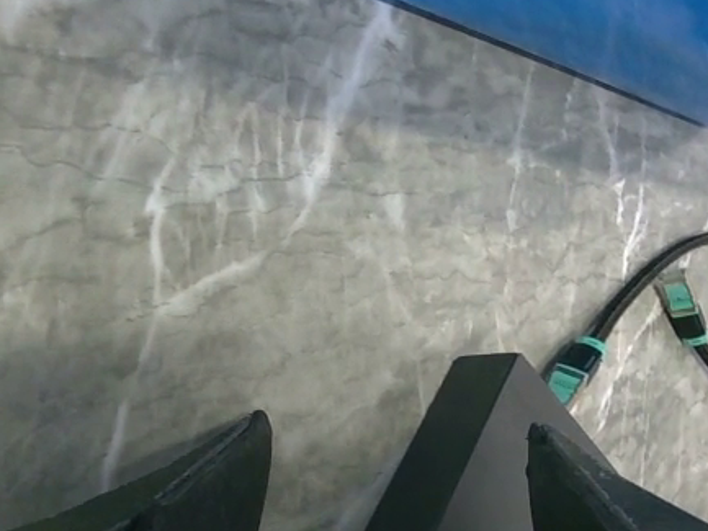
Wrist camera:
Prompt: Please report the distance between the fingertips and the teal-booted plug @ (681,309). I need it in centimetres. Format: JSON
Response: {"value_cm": 20.0}

